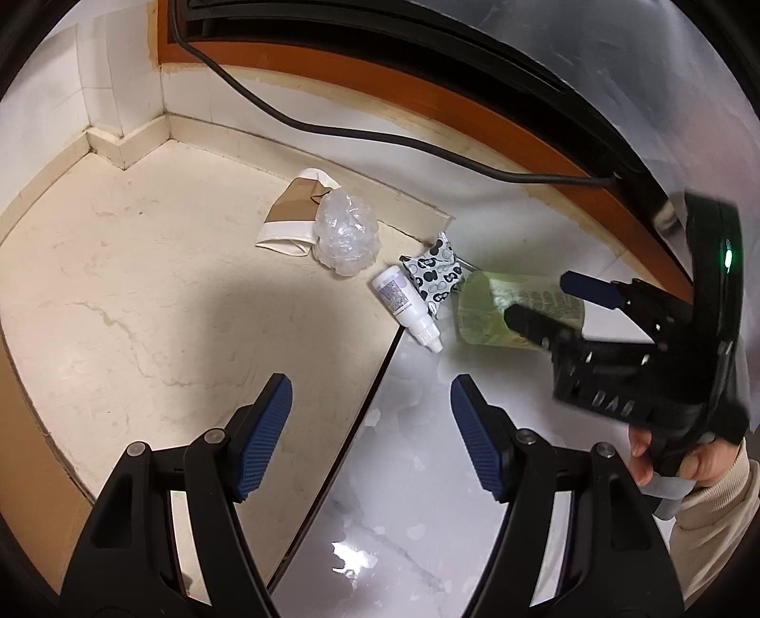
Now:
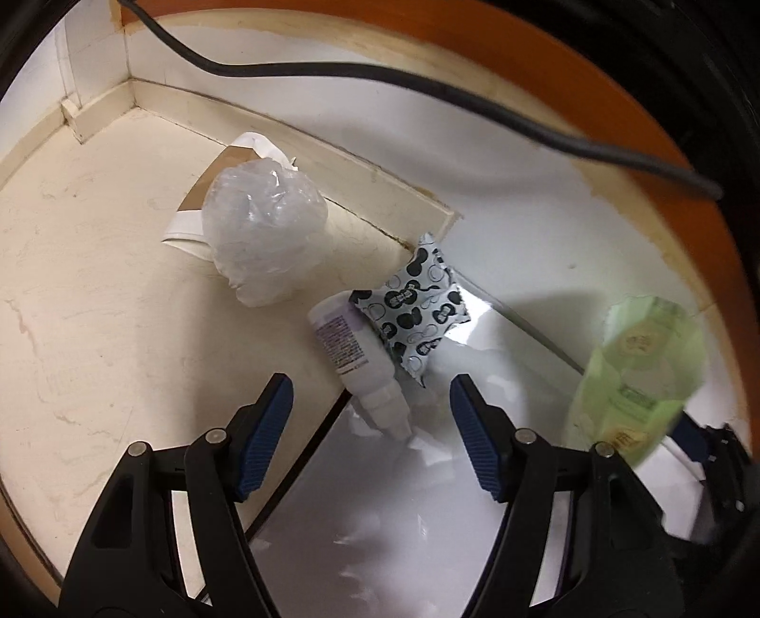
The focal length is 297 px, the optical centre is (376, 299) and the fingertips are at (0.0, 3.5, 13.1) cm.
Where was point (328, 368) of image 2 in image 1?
[388, 312]
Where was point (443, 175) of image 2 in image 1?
[442, 195]
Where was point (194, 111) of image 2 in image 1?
[245, 148]
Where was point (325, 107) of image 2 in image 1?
[363, 153]
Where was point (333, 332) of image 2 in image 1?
[389, 290]
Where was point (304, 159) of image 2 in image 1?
[347, 186]
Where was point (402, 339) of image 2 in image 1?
[425, 288]
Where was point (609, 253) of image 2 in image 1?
[545, 228]
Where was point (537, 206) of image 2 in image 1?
[500, 209]
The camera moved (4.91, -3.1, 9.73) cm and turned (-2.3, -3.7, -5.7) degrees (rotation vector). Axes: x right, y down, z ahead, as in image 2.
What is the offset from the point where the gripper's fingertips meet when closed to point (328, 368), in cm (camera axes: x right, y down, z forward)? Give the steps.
In image 1: (388, 312)
Lens distortion: small
With the camera's turn undone = (388, 312) rotated by (2.3, 3.7, 5.7) degrees = (406, 302)
Disparity in x = 406 - 328 = 78 px
Pixels from centre = 406 - 376 = 30 px
Depth = (focal length * move right - pixels from centre * move ahead) / disparity = (297 * 4.91 - 30 * 9.73) / 78 = (1458.27 - 291.9) / 78 = 1166.37 / 78 = 15.0 cm
Right of the camera = (x - centre x) * depth / focal length = (328 - 376) * 15.0 / 297 = -2.4 cm
Down from the camera = (y - centre y) * depth / focal length = (368 - 299) * 15.0 / 297 = 3.5 cm
From the fingertips = (right, down, depth) - fingertips = (-2.4, 3.5, 15.0) - (0.0, 3.5, 13.1) = (-2.4, 0.0, 1.9) cm
Between the fingers? no
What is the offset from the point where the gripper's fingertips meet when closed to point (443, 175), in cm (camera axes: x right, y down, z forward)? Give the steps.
In image 1: (442, 195)
Lens distortion: too large to triangulate
Depth by eye ~ 14.7 cm
Right of the camera ~ 3.6 cm
Down from the camera ~ -6.7 cm
From the fingertips = (right, down, depth) - fingertips = (3.6, -6.7, 14.7) - (0.0, 3.5, 13.1) = (3.6, -10.2, 1.6) cm
Between the fingers? no
